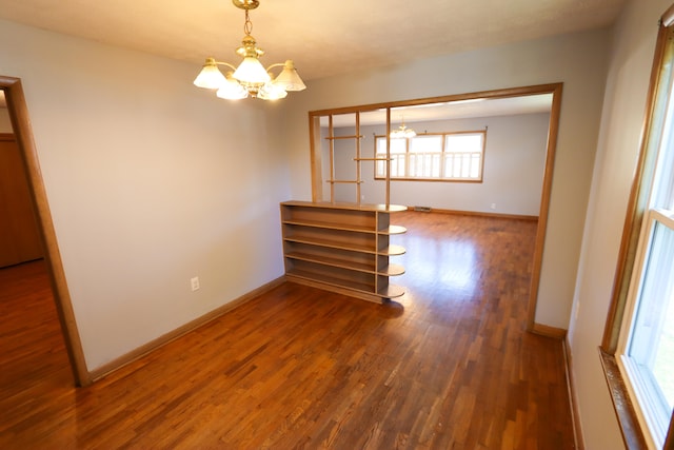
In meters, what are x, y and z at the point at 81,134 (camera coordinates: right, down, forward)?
(-1.74, -0.62, 2.07)

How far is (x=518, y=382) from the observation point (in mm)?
2107

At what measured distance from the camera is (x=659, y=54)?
109cm

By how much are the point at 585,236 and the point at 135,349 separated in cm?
364

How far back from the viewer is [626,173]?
4.46 ft

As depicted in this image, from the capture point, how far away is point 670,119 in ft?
3.48

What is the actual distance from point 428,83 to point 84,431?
11.8 ft

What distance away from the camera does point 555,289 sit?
2.59m

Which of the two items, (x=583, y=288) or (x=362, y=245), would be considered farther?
(x=362, y=245)

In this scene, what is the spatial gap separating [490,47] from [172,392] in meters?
3.55

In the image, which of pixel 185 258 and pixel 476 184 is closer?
pixel 185 258

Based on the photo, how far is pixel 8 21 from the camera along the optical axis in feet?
5.71

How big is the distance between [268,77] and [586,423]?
7.56 feet

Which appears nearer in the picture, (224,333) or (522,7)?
(522,7)

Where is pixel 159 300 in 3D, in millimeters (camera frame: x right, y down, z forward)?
(-1535, 656, 2631)

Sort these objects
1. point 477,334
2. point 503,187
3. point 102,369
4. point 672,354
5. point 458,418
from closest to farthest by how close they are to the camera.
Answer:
1. point 672,354
2. point 458,418
3. point 102,369
4. point 477,334
5. point 503,187

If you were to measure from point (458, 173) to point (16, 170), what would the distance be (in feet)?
28.8

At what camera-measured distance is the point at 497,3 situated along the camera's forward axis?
1781 millimetres

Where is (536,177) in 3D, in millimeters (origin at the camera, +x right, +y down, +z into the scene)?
(4541, -1078, 6918)

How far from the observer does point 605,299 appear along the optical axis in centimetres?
143

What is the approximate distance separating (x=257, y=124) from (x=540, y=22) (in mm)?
2622

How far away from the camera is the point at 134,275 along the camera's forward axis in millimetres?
2438

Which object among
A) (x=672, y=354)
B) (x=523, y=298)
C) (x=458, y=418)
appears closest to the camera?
(x=672, y=354)
